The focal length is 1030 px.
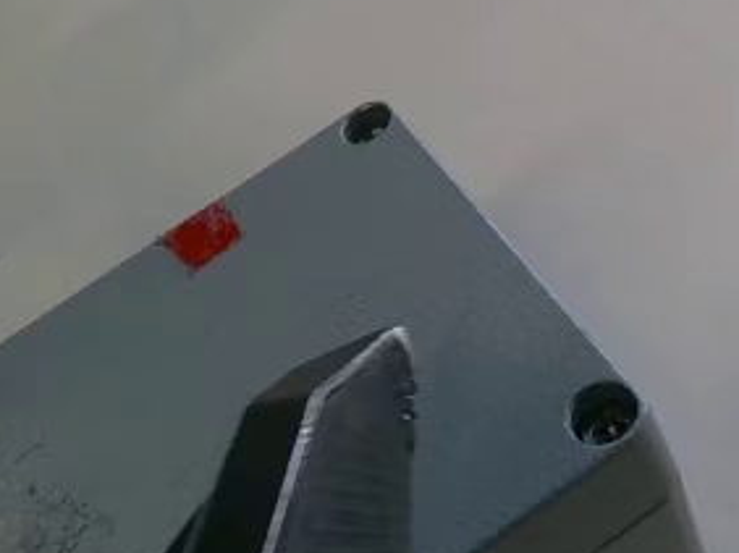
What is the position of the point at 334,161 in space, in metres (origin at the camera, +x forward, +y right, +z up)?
(0.154, -0.005, 0.017)

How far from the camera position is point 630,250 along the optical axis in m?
0.18

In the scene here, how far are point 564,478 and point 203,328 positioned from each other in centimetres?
5.7

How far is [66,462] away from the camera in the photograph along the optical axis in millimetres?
138

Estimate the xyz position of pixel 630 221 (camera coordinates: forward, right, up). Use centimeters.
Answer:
(18.7, 4.8, 1.0)

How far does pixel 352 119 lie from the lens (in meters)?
0.16

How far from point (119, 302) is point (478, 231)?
0.05 metres

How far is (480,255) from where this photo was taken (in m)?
0.13

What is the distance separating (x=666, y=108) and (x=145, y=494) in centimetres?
12.6

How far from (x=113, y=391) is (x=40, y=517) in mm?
18

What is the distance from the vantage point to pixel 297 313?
13.9 cm

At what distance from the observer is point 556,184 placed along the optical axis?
0.20 m

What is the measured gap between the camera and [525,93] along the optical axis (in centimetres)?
21.9

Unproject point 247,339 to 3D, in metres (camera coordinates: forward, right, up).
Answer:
(0.140, -0.015, -0.008)

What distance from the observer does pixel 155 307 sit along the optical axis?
14.9cm

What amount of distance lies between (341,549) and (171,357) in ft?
0.23

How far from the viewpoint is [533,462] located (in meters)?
0.11
